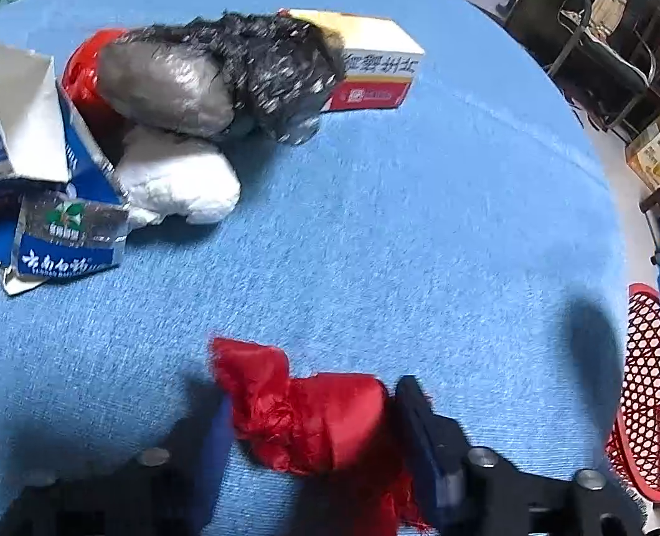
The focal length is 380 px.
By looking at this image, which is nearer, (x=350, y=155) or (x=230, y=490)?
(x=230, y=490)

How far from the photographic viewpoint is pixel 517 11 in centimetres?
190.2

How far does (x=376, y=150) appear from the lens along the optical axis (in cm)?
22.4

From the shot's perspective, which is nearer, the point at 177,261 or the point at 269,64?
the point at 269,64

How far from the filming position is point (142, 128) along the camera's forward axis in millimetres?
134

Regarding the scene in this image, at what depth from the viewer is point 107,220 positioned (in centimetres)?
13.2

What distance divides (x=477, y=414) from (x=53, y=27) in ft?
1.421

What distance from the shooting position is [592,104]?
194.2 cm

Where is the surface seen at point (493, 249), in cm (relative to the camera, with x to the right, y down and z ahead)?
(9.7, -1.1, 21.2)

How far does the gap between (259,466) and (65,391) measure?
0.280 feet

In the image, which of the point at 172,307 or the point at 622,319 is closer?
the point at 172,307

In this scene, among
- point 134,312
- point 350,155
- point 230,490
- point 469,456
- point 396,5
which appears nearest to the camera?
point 469,456

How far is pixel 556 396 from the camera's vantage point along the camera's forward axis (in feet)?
0.585

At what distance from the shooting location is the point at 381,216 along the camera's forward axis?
201 millimetres

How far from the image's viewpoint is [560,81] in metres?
1.908

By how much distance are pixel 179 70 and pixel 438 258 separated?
0.152m

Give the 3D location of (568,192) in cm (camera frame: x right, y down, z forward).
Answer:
(19.8, -6.5, 26.9)

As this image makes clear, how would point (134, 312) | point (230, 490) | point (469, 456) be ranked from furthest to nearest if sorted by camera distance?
1. point (134, 312)
2. point (230, 490)
3. point (469, 456)

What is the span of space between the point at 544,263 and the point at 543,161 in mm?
111

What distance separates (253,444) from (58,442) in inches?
3.26

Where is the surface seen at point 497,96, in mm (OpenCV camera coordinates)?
(157, -160, 307)

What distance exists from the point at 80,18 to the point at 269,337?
333 mm

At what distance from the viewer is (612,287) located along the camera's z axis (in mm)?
234
